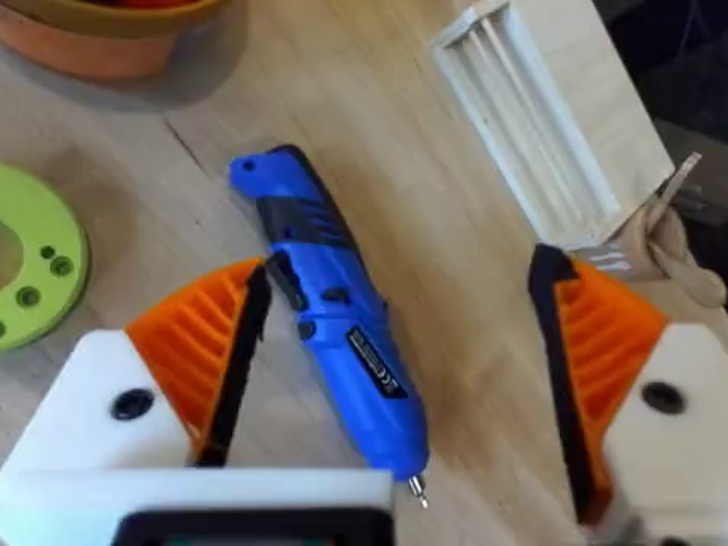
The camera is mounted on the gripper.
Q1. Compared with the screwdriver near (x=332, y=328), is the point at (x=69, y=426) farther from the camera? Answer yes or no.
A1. No.

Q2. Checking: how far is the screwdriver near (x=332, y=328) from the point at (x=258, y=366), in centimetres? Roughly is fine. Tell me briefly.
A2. distance from the screwdriver near (x=332, y=328) to the point at (x=258, y=366) is roughly 5 centimeters

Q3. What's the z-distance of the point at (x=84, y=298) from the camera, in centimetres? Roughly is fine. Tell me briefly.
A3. The point at (x=84, y=298) sits 28 centimeters from the camera.

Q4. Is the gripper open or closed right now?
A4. The gripper is open, with its two fingers spread apart.

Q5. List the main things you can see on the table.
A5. Blue electric screwdriver, terracotta-colored bowl or pot, green round part, light wooden box, tan item beside the box

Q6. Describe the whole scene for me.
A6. A gripper with orange and black fingers is held over a light wooden table, with a blue electric screwdriver lying between the fingers. A green round part and a terracotta-colored bowl or pot are on the left, and a pale wooden box is at the upper right with a tan item next to it.

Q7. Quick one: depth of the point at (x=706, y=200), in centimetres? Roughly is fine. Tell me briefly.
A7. The point at (x=706, y=200) has a depth from the camera of 194 centimeters.

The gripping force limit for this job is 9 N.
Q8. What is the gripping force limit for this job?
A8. 9 N

